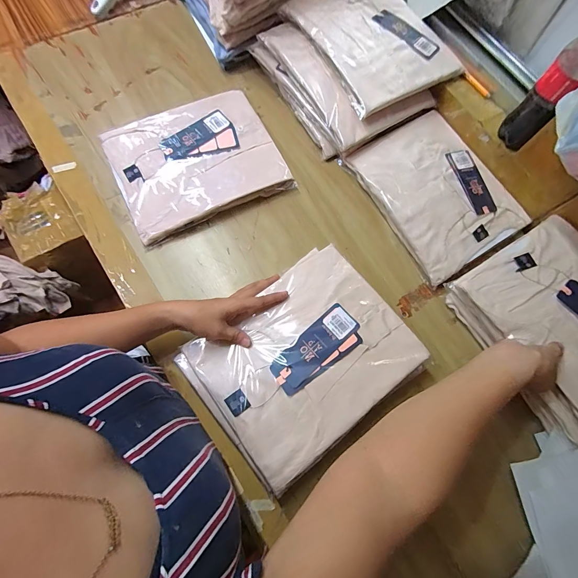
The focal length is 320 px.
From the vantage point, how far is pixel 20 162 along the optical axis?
100.4 cm

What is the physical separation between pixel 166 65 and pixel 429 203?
21.07 inches

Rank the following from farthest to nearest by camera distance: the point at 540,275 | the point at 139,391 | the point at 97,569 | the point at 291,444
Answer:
the point at 540,275, the point at 291,444, the point at 139,391, the point at 97,569

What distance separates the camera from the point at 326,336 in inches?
16.58

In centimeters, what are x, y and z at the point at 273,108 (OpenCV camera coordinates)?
(-2.9, -32.7, 58.4)

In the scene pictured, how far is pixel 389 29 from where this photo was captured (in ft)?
1.778

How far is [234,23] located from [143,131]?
235 millimetres

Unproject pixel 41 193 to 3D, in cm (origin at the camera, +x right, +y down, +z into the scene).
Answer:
(-74.3, -28.5, 96.9)

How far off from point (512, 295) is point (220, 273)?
419 mm

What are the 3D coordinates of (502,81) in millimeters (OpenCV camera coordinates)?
(355, -345, 538)

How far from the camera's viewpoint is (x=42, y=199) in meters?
0.969

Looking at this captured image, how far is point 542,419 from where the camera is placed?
44.1 cm

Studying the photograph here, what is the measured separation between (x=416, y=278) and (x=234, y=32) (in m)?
0.512

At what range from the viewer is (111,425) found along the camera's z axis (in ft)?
0.744

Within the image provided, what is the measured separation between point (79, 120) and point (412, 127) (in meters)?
0.568

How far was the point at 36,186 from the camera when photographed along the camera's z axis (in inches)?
38.35

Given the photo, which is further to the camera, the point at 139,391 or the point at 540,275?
the point at 540,275

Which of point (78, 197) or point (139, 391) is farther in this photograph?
point (78, 197)

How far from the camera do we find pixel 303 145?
563 millimetres

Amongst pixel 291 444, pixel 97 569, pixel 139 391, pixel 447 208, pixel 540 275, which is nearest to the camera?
pixel 97 569

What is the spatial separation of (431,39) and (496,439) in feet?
2.111

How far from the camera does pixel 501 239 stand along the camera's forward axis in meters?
0.523

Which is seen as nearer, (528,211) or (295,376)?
(295,376)
